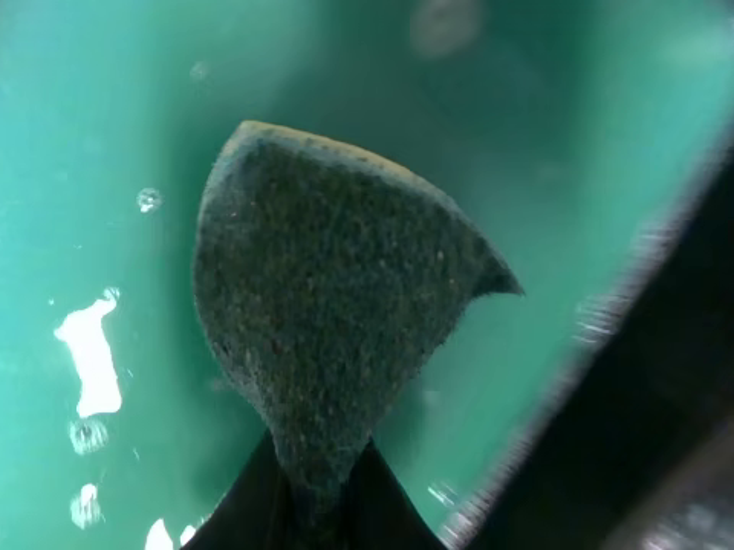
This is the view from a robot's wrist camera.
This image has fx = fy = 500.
> Find the distance between the dark green scouring sponge and the camera. Use millimetres.
77 millimetres
> Set the gripper width for the dark green scouring sponge: how wide is it, in millimetres?
46 millimetres
